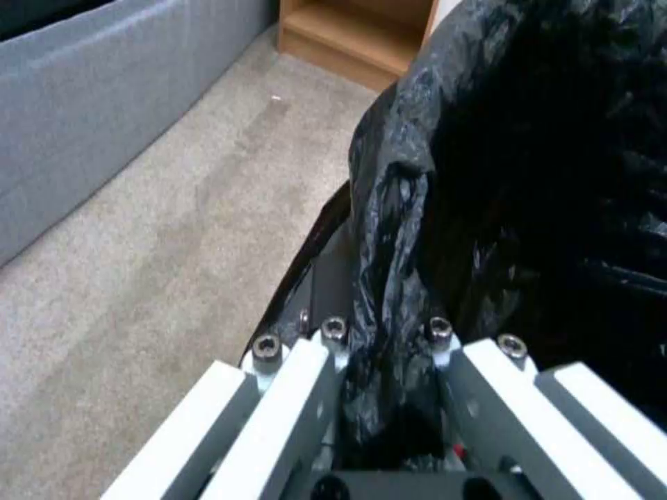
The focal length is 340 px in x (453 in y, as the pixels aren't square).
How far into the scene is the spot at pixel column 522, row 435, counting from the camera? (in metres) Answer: 0.063 m
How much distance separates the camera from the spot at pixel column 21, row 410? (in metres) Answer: 0.360 m
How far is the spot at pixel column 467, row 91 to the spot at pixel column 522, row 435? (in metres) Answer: 0.095 m
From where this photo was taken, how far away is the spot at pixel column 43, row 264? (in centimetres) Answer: 46.0 cm
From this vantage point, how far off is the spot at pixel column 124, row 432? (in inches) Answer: 14.4 in
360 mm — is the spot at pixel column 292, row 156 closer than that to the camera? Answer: No
